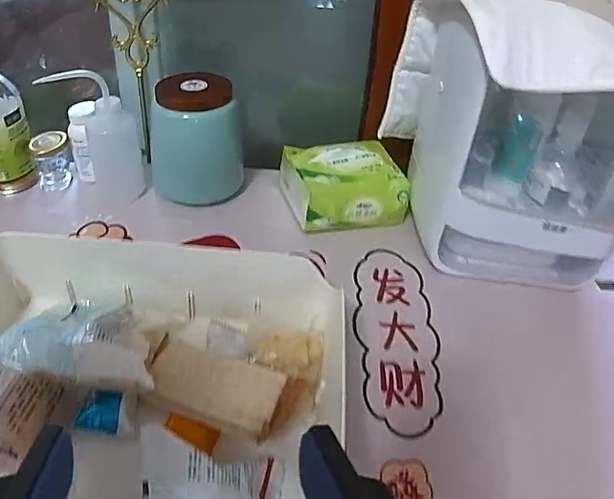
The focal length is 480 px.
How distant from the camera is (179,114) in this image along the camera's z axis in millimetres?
484

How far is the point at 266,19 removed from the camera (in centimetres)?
53.8

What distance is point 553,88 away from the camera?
350 mm

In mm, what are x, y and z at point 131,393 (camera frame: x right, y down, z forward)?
(-138, 115, 351)

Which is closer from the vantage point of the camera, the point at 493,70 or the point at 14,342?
the point at 14,342

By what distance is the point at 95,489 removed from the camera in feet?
0.981

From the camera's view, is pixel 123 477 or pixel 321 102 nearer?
pixel 123 477

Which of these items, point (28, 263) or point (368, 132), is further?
point (368, 132)

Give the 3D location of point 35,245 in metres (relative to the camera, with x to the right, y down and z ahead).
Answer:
(-0.239, -0.009, 0.376)

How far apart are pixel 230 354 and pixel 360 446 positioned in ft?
0.441

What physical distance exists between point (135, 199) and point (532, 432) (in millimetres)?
513

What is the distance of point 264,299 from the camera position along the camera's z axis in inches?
16.36

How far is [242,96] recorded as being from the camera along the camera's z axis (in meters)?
0.609

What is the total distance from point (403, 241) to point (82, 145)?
0.407 metres

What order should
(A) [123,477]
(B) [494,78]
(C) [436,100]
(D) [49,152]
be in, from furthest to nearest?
(D) [49,152], (C) [436,100], (B) [494,78], (A) [123,477]

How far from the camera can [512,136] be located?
425 mm

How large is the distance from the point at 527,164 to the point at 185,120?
1.165 ft

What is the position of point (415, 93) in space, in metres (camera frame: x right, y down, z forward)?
(0.131, -0.177, 0.521)

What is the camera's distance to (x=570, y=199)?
17.53 inches

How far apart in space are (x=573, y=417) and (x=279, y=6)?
54.9cm

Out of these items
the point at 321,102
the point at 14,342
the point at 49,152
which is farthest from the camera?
the point at 321,102

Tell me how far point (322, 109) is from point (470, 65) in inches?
10.71

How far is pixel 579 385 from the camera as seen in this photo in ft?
1.441
